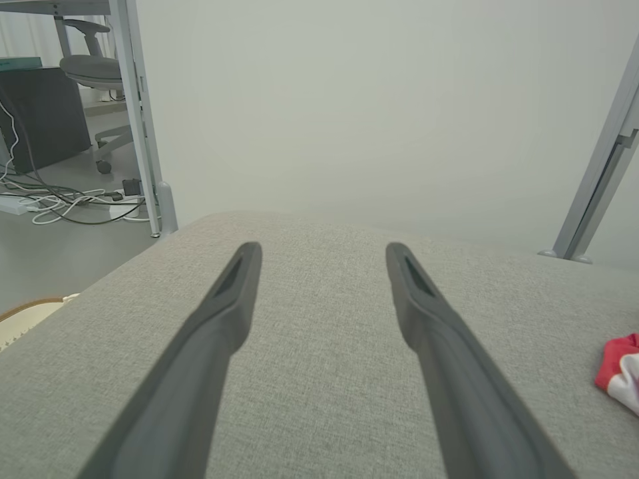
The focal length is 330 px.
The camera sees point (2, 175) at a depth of 154 centimeters.
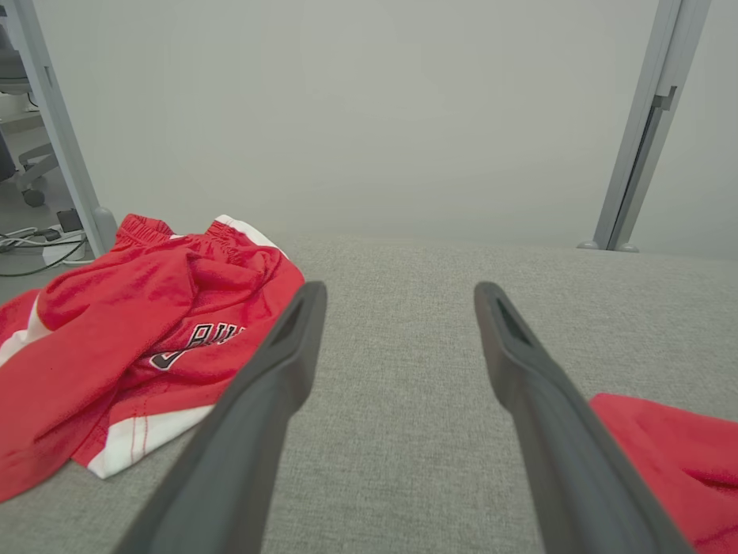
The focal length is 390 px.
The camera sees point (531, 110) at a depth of 57 centimeters.
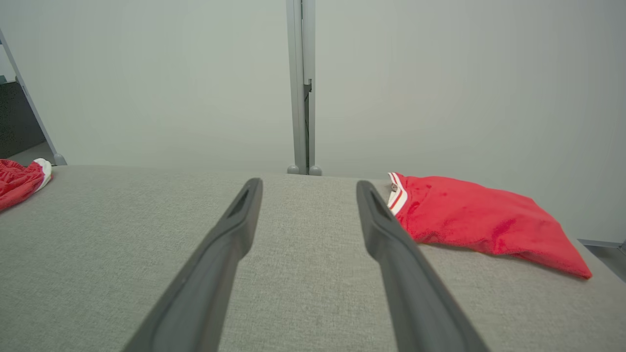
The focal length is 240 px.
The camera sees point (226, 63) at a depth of 65 centimeters.
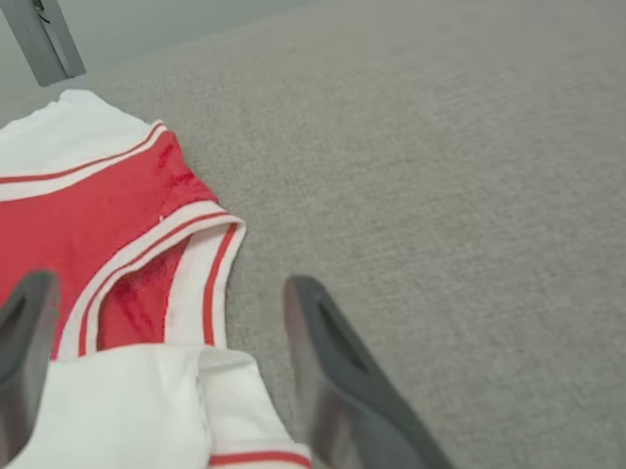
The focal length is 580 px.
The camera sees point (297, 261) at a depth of 22 centimeters.
